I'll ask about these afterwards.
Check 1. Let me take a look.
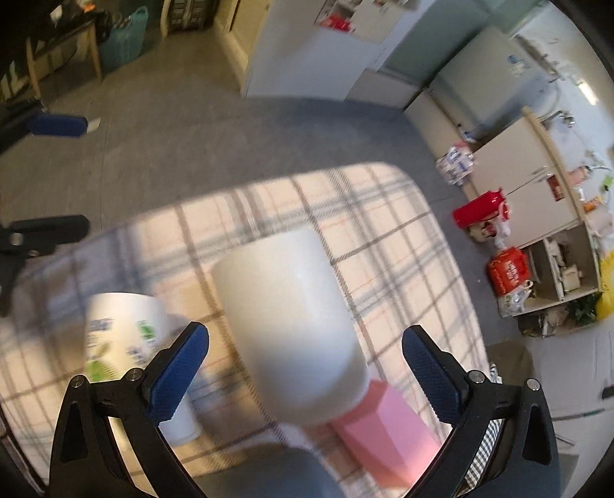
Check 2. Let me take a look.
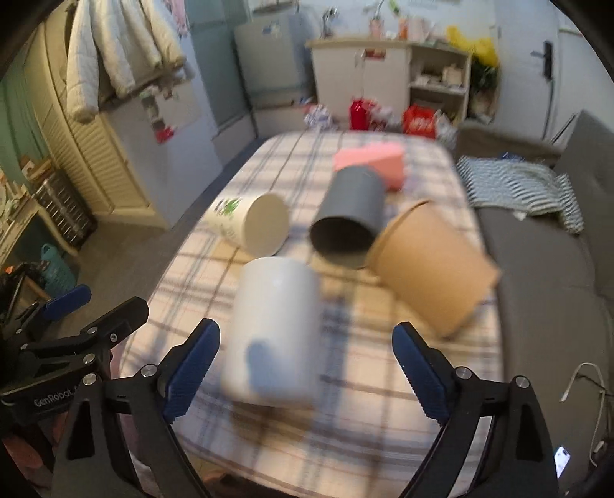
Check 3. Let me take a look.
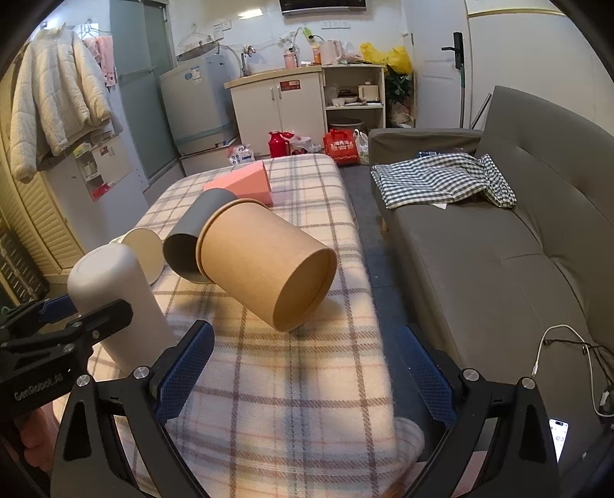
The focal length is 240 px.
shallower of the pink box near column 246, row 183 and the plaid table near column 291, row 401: The plaid table.
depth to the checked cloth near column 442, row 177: 0.692 m.
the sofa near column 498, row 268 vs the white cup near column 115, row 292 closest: The white cup.
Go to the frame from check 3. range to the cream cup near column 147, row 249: 0.244 m.
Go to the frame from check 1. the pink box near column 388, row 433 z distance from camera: 0.117 m.
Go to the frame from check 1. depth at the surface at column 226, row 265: 0.114 m.
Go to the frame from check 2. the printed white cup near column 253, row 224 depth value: 0.229 m.
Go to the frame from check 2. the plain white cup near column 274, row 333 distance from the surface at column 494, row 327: 0.206 m.
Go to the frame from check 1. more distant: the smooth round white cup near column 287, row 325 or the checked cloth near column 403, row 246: The checked cloth.
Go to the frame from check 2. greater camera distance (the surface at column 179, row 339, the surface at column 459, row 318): The surface at column 179, row 339.
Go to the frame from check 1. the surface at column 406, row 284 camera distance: 0.225 m.
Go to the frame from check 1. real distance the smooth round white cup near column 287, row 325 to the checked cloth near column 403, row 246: 0.180 m.
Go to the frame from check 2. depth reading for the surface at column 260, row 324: 0.147 m.
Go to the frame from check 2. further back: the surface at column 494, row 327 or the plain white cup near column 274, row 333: The surface at column 494, row 327.
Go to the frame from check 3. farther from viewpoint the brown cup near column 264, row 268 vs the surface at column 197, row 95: The surface at column 197, row 95.
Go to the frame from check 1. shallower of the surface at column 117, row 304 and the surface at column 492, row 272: The surface at column 117, row 304.
